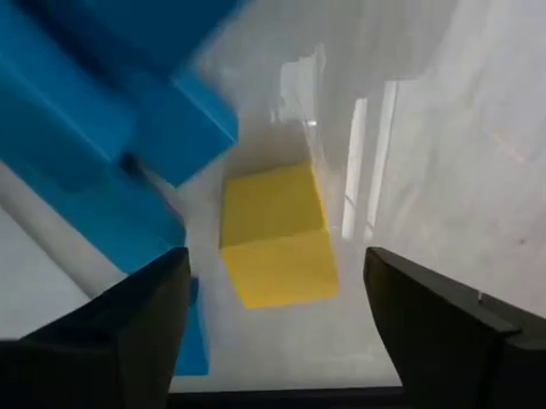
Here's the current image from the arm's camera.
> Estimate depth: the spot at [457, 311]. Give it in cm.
around 7.2 centimetres
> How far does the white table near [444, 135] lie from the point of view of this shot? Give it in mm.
around 119 millimetres
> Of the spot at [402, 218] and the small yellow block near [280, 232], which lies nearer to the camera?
the small yellow block near [280, 232]
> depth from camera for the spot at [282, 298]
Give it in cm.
around 11.6 centimetres
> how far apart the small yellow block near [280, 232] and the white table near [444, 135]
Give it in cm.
around 6.1 centimetres
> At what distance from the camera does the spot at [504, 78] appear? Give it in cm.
around 10.8 centimetres
